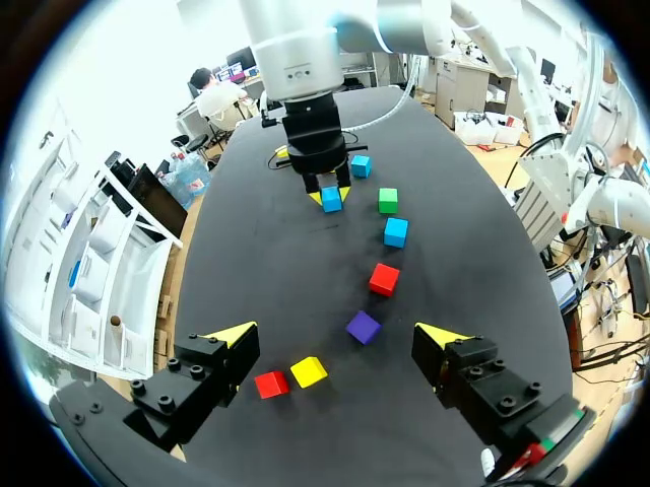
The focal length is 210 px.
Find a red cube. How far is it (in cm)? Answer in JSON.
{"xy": [271, 384], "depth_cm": 21.5}
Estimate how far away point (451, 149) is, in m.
0.414
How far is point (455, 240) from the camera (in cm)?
30.0
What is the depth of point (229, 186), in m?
0.487
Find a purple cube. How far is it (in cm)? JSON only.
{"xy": [363, 327], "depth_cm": 23.6}
